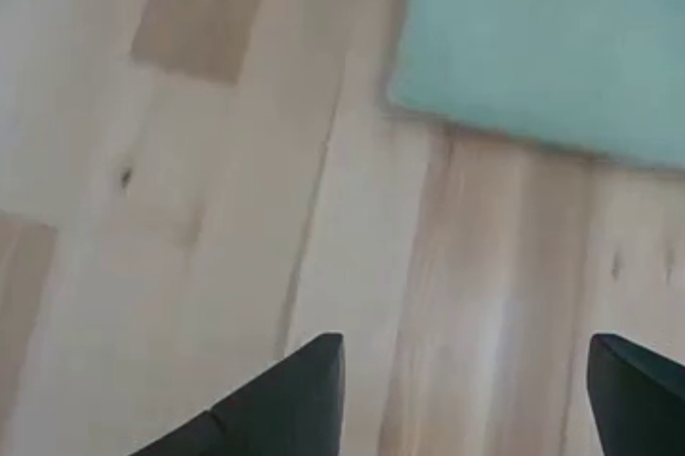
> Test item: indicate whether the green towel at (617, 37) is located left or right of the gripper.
Right, that's it.
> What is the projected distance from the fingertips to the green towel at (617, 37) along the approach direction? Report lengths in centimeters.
Around 22.5 cm forward.
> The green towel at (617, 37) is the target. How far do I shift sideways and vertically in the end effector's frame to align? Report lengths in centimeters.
Move 9.1 cm right and 4.7 cm up.
